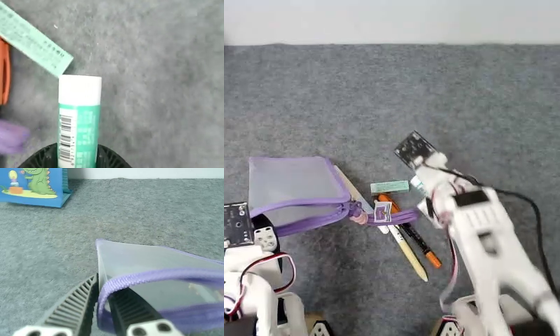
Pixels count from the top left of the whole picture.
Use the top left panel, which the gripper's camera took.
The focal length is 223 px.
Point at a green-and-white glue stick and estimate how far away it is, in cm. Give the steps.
Location: (79, 109)
Edges: (57, 154), (96, 155)
Apparent size = sqrt((96 - 57)^2 + (155 - 154)^2) = 39 px
Real size: about 2.0 cm
Depth = focal length * real size / apparent size = 223 * 2.0 / 39 = 11.4 cm
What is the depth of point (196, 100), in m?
0.174
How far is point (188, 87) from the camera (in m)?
0.172
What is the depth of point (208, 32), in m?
0.170
